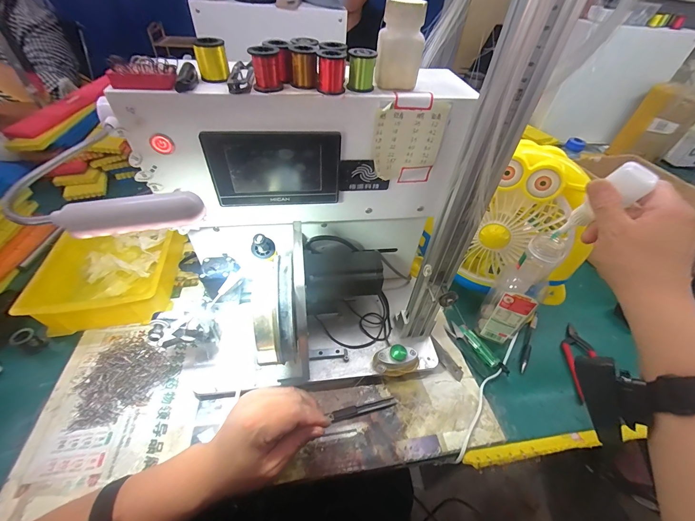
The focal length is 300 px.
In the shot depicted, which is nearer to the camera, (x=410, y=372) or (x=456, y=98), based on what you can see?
(x=456, y=98)

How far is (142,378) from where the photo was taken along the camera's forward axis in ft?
1.36

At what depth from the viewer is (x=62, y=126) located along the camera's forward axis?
677 mm

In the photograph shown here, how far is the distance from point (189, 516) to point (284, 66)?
0.45m

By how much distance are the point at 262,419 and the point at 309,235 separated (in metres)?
0.24

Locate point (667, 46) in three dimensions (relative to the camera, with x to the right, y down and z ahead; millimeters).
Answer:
(904, -606, 844)

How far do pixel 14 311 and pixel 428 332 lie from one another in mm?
569

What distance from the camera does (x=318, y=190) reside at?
347 millimetres

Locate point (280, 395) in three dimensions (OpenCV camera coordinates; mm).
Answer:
(-72, 144, 318)

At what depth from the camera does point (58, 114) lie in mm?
693

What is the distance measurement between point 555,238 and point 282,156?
0.35m

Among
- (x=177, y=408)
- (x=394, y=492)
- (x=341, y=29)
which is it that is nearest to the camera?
(x=177, y=408)

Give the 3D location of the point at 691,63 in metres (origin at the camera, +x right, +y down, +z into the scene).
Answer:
(1.059, -0.607, 0.919)

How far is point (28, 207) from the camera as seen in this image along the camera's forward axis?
553 mm

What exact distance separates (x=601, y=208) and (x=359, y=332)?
0.34m

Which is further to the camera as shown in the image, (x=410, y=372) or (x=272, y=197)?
(x=410, y=372)

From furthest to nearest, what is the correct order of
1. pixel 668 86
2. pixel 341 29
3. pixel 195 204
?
pixel 668 86, pixel 341 29, pixel 195 204

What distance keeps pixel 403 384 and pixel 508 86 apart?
1.252 feet

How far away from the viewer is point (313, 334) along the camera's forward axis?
0.48m

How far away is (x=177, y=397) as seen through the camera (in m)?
0.41

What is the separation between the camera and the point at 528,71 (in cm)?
21.0

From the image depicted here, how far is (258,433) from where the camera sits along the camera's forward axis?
0.918 ft

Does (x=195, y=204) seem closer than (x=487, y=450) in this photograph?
Yes
